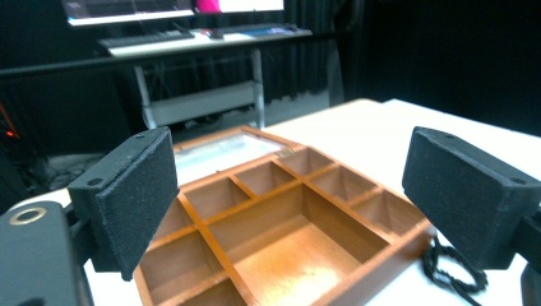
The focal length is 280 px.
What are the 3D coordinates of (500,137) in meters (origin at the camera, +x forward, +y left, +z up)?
(0.507, -0.425, 0.030)

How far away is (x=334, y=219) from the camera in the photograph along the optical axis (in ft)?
0.96

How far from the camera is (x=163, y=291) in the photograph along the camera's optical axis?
25.8 cm

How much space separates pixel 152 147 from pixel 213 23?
2.12 meters

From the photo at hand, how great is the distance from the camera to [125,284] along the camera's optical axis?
26.5cm

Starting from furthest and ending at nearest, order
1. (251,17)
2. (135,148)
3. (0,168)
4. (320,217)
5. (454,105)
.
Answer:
1. (251,17)
2. (0,168)
3. (454,105)
4. (320,217)
5. (135,148)

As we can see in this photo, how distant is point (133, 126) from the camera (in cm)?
180.2

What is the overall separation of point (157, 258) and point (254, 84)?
1.79 meters

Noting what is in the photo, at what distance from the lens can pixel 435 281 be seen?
0.25 m

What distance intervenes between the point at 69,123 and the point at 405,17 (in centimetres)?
191.3

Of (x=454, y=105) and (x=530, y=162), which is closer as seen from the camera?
(x=530, y=162)

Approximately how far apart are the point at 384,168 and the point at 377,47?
1.15 metres

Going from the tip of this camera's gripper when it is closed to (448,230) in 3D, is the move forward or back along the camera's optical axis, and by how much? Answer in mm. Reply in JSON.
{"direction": "back", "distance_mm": 27}

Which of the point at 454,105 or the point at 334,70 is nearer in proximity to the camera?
the point at 454,105

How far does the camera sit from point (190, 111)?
1799 mm

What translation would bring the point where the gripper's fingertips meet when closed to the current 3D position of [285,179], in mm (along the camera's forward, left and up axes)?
(241, -9, -31)

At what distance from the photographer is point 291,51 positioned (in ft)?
8.34

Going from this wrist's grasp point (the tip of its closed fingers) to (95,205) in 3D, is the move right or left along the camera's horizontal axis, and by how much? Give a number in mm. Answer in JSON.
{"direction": "left", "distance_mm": 50}

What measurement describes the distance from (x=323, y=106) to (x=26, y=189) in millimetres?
2128

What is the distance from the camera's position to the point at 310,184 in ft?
1.05

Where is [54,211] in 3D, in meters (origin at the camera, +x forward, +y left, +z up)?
(0.062, 0.049, -0.013)

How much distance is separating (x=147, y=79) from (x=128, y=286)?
6.698 ft

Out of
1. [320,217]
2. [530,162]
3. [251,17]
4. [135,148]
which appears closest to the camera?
[135,148]

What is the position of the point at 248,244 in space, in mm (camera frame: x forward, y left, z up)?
(307, 25, -101)

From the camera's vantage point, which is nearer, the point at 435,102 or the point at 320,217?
the point at 320,217

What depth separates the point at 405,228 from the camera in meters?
0.30

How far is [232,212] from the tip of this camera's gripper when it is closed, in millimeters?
188
